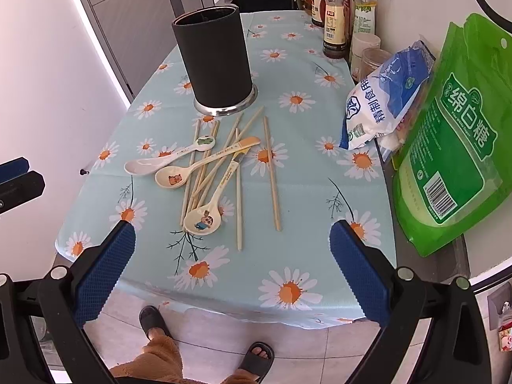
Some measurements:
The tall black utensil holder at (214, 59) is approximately 10.2 centimeters in width.
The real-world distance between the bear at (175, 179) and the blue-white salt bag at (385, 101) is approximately 31.8 centimeters.
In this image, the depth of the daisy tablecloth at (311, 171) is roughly 30.4 centimeters.
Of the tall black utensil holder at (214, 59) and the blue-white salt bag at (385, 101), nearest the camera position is the blue-white salt bag.
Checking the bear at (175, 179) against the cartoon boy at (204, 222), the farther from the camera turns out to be the bear.
